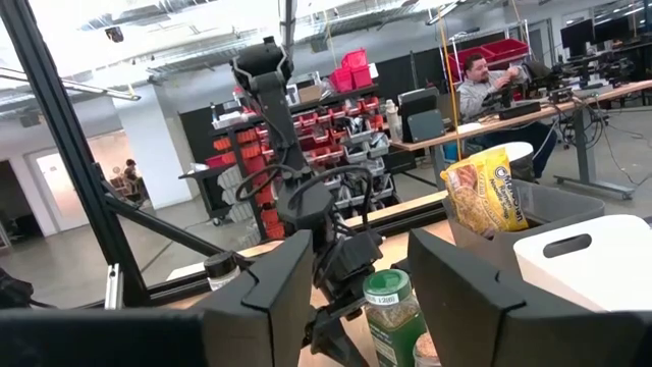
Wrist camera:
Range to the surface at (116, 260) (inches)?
24 in
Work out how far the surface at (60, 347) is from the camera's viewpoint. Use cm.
4 cm
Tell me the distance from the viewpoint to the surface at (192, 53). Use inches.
181 in
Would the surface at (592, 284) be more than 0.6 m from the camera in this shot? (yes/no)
no
